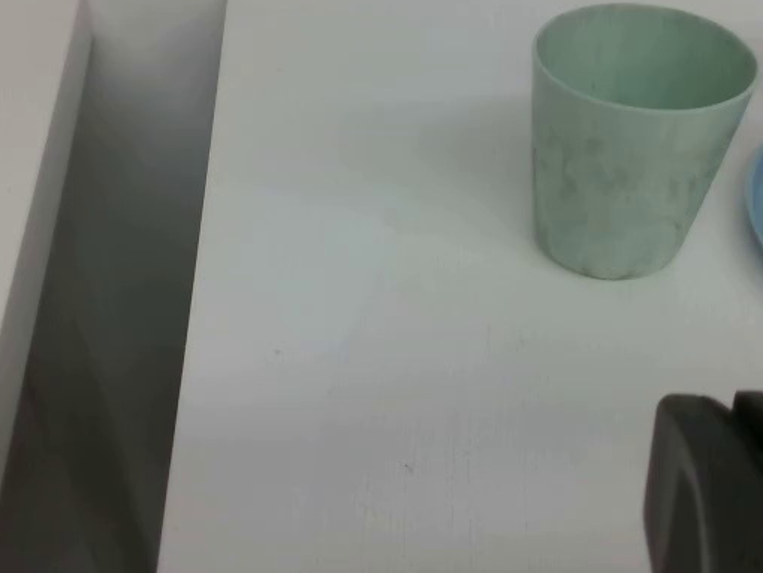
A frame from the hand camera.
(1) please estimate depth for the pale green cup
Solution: That's 12.1 inches.
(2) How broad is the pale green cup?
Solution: Around 2.8 inches across.
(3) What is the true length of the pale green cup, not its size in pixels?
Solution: It's about 4.3 inches long.
